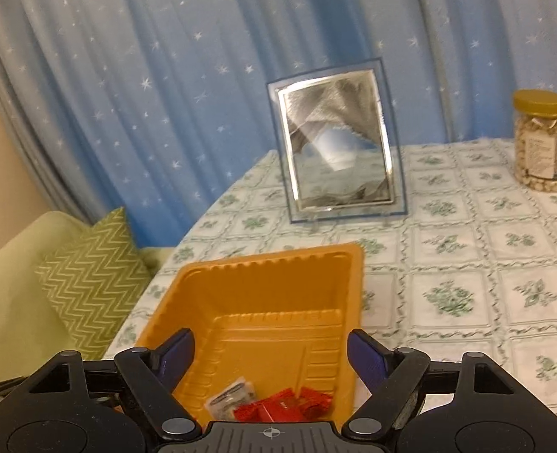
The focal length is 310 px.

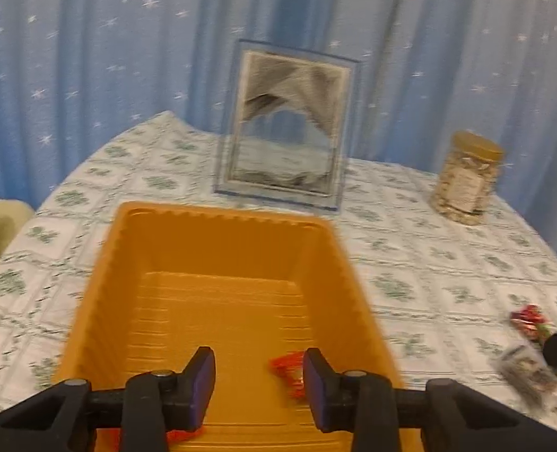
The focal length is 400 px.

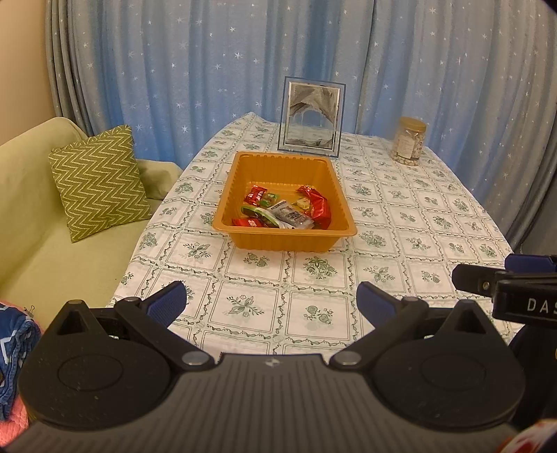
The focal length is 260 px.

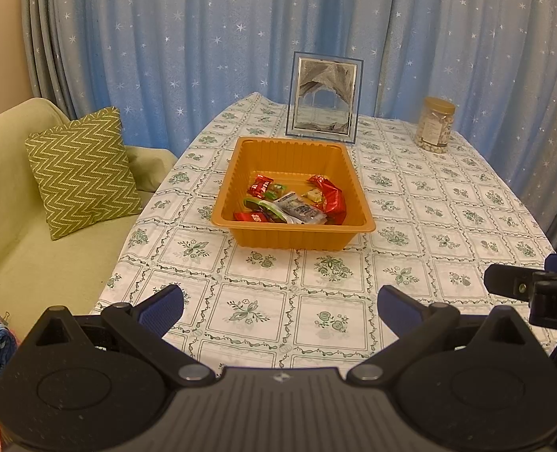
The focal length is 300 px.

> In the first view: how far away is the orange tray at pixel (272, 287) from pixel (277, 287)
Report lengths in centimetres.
0.6 cm
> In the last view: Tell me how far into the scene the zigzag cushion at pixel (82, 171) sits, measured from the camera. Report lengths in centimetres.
83.3 cm
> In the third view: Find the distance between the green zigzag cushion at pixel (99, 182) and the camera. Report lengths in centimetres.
83.6 cm
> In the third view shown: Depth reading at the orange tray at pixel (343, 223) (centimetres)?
40.4 cm
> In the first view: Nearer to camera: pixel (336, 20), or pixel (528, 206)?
pixel (528, 206)
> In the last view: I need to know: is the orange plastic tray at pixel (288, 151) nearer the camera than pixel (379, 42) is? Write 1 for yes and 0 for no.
1
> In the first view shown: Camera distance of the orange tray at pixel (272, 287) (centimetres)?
33.9 cm
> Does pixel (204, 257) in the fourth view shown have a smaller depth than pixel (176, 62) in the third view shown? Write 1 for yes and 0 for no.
1
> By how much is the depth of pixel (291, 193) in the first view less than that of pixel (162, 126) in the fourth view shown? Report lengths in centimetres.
65.7 cm
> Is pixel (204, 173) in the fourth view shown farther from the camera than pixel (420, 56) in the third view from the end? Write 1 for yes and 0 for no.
0
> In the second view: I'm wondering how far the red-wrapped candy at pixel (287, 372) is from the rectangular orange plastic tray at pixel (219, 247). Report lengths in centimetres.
14.8 cm
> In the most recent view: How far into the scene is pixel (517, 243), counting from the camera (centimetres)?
44.8 cm
